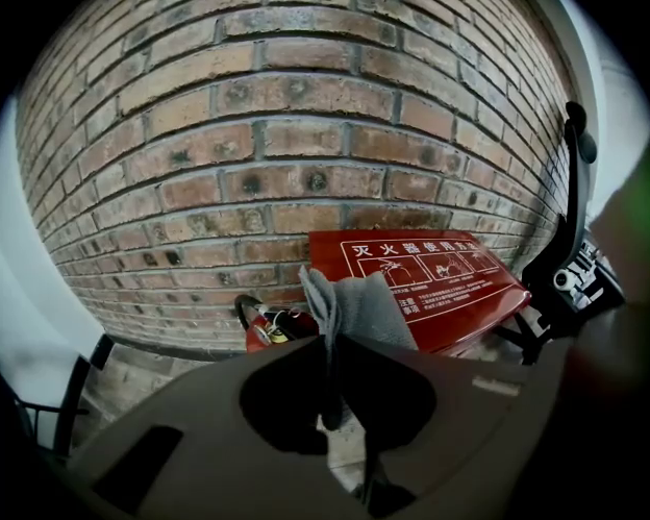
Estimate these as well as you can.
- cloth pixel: 353,306
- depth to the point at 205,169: 17.1 cm
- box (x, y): 432,283
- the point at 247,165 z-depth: 18.2 cm
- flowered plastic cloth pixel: Flowered plastic cloth not visible
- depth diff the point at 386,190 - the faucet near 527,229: Can't see any faucet
